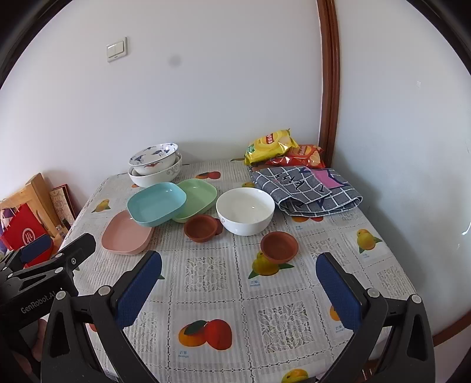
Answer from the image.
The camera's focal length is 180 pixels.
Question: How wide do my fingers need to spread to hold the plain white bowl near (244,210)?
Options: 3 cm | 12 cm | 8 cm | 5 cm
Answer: 12 cm

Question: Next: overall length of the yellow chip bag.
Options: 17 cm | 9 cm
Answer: 17 cm

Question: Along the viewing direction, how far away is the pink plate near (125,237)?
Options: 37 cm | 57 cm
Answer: 37 cm

